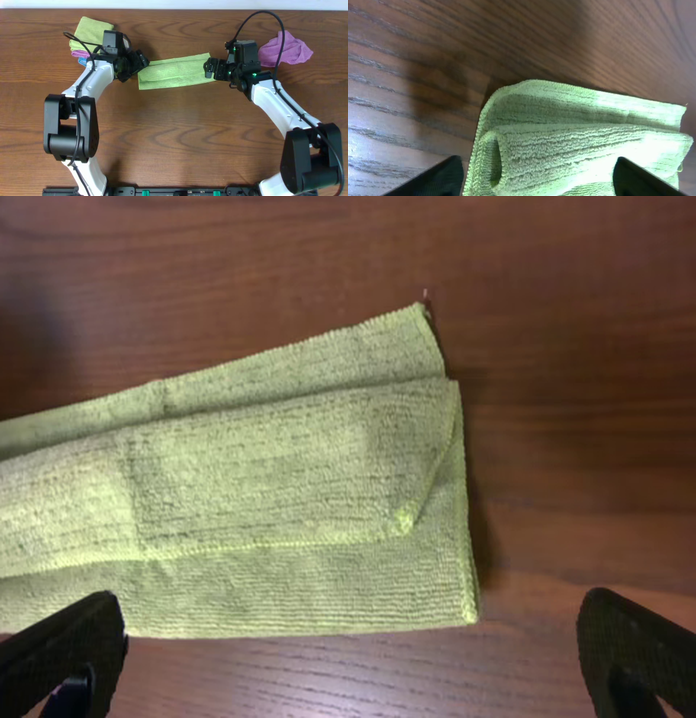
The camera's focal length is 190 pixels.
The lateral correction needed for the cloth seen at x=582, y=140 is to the right.
